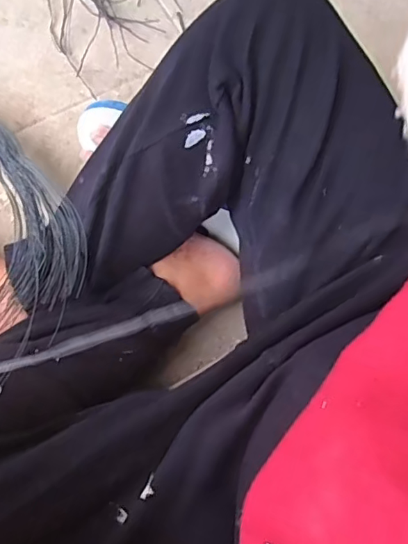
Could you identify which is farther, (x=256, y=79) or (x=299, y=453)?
(x=256, y=79)

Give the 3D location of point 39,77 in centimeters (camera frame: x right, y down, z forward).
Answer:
(-20.8, -24.6, 62.7)

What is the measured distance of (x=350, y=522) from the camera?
0.231m

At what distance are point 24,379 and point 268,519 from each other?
0.219 m

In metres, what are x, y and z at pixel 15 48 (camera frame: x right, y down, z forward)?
(-0.242, -0.288, 0.634)

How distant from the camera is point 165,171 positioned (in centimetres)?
44.6

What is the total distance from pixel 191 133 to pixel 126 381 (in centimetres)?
21.9

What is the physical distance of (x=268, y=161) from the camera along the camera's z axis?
43.3cm

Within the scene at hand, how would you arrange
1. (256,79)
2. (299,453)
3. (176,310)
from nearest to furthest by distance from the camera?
(176,310)
(299,453)
(256,79)

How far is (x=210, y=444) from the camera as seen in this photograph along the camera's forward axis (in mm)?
383

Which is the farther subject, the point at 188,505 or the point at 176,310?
the point at 188,505

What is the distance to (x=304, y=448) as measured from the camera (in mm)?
283

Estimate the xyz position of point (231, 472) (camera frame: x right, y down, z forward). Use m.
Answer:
(0.016, 0.134, 0.380)

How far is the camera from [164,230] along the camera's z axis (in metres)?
0.476

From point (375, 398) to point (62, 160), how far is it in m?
0.448

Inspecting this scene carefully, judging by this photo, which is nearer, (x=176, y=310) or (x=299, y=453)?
(x=176, y=310)

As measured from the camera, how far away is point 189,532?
363 millimetres

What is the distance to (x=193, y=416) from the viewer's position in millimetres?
387

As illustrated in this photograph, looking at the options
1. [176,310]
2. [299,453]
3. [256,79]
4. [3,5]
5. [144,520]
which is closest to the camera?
[176,310]

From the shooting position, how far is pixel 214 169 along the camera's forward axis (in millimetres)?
442

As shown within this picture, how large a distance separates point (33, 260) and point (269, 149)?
0.763 feet

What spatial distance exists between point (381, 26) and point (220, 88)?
1.259 ft

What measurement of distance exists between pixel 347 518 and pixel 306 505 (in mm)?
30
